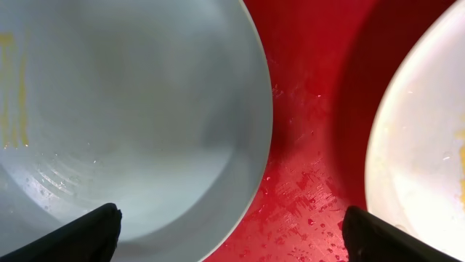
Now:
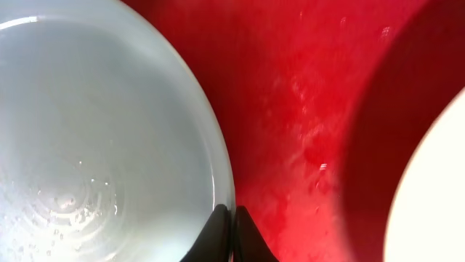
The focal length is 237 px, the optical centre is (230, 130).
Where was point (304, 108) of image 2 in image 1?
[308, 44]
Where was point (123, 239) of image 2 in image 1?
[139, 162]
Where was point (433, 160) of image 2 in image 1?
[406, 87]
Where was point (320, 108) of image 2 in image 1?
[321, 45]
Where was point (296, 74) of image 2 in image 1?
[302, 15]
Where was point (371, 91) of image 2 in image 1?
[362, 33]
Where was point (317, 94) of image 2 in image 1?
[319, 34]
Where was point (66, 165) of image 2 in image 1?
[88, 90]
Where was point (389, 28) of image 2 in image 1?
out of view
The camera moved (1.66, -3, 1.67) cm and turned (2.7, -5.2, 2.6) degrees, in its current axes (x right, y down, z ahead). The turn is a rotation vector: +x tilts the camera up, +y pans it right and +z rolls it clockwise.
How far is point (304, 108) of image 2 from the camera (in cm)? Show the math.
Same point in image 1: (308, 44)
Lens distortion: small
With the camera's turn undone = (308, 44) rotated by (-2.7, 5.2, -2.6) degrees = (327, 50)
Disparity in y = 50 - 108 = -58 px
Pixels from centre = 50 - 130 = -80 px
Depth = (focal length * move down - pixels from centre * move ahead) / disparity = (237 * (-3) - (-80) * 1.67) / (-58) = (-711 - (-133.6)) / (-58) = -577.4 / (-58) = 10.0 cm
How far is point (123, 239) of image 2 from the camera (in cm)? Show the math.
Same point in image 1: (139, 162)
Lens distortion: small
With the camera's turn undone = (139, 162) rotated by (-2.7, 5.2, -2.6) degrees = (164, 176)
Disparity in y = 176 - 239 = -63 px
Pixels from centre = 176 - 130 = 46 px
Depth = (focal length * move down - pixels from centre * move ahead) / disparity = (237 * (-3) - 46 * 1.67) / (-63) = (-711 - 76.82) / (-63) = -787.82 / (-63) = 12.5 cm
